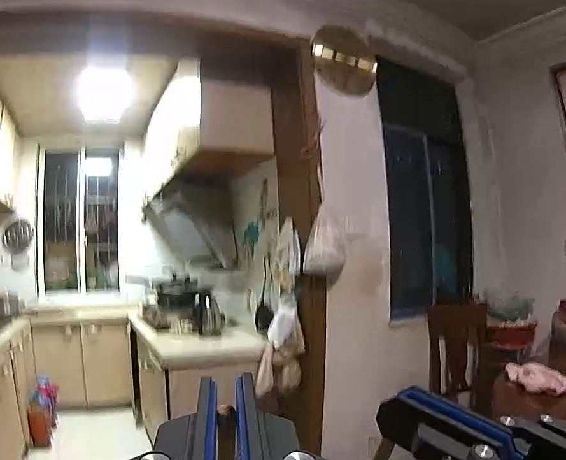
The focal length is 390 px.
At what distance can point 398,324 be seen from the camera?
5.605 ft

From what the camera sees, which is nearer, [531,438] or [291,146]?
[531,438]

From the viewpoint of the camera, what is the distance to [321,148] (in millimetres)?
1566

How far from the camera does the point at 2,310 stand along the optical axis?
2.198 meters

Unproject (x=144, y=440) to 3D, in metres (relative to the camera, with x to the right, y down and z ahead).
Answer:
(-0.868, 1.353, 2.150)

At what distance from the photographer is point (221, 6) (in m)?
1.442

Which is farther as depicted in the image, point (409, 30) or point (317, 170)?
point (409, 30)

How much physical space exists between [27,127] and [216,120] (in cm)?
209.8

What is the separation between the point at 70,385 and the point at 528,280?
322.8cm

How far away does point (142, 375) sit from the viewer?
83.85 inches

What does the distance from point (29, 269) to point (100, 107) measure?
1.478 m

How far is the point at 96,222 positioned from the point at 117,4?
2.399 m

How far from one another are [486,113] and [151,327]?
2497 mm

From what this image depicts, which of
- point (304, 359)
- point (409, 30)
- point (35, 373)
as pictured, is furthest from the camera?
point (35, 373)

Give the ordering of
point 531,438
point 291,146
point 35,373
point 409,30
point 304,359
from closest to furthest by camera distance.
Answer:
1. point 531,438
2. point 304,359
3. point 291,146
4. point 409,30
5. point 35,373

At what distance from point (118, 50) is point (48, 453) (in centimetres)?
227.7

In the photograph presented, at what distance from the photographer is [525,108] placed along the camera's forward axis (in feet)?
6.413

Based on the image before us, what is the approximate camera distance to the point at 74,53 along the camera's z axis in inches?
54.43

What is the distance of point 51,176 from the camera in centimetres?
303.9

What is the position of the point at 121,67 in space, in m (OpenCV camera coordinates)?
(-0.928, -1.017, 2.095)

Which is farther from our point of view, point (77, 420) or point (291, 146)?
point (77, 420)

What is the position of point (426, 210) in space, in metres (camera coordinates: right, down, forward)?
(0.761, -0.118, 1.984)

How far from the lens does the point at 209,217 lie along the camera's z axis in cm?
228.3
